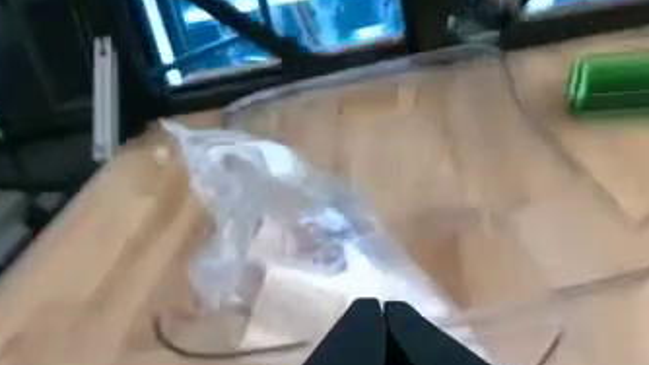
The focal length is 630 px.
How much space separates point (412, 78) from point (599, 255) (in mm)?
375

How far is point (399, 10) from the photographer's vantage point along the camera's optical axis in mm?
770

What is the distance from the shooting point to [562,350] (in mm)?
294

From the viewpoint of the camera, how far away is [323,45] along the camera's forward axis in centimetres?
75.0

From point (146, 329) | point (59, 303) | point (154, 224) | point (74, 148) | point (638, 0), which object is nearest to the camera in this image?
point (146, 329)

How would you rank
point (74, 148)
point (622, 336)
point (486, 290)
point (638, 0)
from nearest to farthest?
point (622, 336)
point (486, 290)
point (638, 0)
point (74, 148)

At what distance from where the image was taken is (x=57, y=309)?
1.403 ft

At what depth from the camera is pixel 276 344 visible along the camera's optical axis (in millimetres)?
224

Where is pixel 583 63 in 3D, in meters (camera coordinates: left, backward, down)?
(-0.238, -0.582, -0.109)

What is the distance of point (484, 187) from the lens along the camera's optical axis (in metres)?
0.446

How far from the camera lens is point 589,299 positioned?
1.054 ft

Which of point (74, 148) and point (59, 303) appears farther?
point (74, 148)

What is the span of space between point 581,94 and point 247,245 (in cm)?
37.9

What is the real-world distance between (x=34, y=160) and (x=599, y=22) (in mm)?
721

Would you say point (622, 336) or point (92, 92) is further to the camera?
point (92, 92)

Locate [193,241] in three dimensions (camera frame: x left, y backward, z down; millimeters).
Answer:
(99, -473, 45)

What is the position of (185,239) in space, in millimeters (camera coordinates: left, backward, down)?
(106, -478, 44)

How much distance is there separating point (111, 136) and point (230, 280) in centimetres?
53.5

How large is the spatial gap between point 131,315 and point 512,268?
240 mm

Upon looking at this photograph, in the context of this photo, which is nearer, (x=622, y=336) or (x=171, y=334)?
(x=622, y=336)

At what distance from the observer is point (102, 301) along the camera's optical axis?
16.73 inches

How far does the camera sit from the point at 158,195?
565 millimetres

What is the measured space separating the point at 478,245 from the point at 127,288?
240mm
